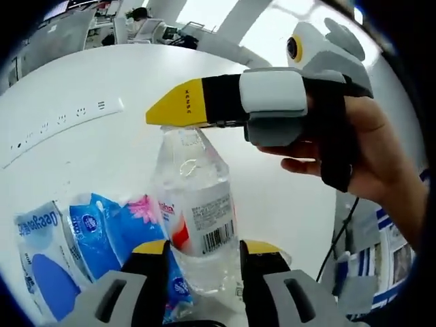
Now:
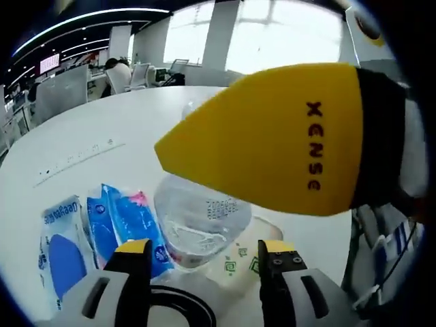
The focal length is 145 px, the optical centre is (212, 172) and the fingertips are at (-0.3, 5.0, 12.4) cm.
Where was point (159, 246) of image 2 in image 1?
[177, 279]
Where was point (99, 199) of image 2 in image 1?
[88, 208]
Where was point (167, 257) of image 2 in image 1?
[188, 290]
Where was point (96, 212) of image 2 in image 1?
[85, 228]
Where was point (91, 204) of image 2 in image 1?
[77, 215]
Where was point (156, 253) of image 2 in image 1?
[175, 285]
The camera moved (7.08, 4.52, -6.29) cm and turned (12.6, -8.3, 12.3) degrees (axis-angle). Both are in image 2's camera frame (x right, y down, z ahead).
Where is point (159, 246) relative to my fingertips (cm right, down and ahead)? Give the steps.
Match in image 1: (177, 279)
Lens distortion: too large to triangulate
Depth ≈ 15.3 cm
Right of the camera ≈ -6.6 cm
Down from the camera ≈ 9.2 cm
Offset = (right, down, depth) − fingertips = (-6.6, 9.2, 15.3) − (-0.3, 5.0, 12.4) = (-6.3, 4.2, 2.9) cm
Between the fingers? no
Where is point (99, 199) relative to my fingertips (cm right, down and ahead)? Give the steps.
Match in image 1: (88, 208)
Lens distortion: too large to triangulate
Depth ≈ 17.2 cm
Right of the camera ≈ -17.6 cm
Down from the camera ≈ 4.3 cm
Offset = (right, down, depth) − fingertips = (-17.6, 4.3, 17.2) − (-0.3, 5.0, 12.4) = (-17.3, -0.7, 4.8) cm
Between the fingers? no
